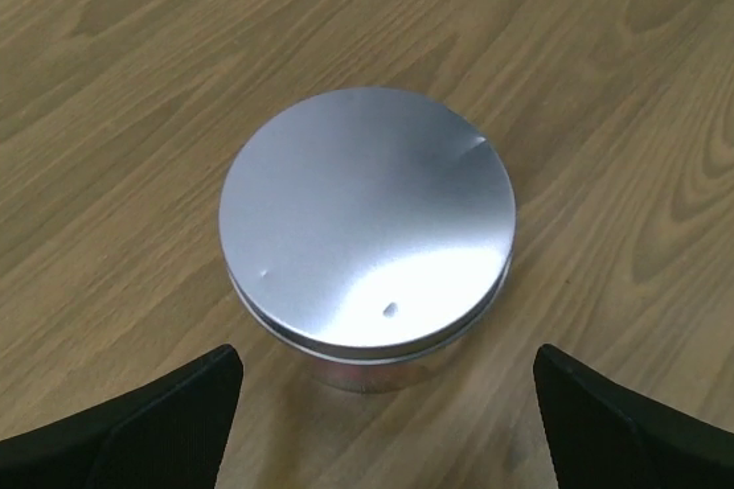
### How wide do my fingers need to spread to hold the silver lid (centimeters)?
7.9 centimeters

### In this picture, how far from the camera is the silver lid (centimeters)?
13.9 centimeters

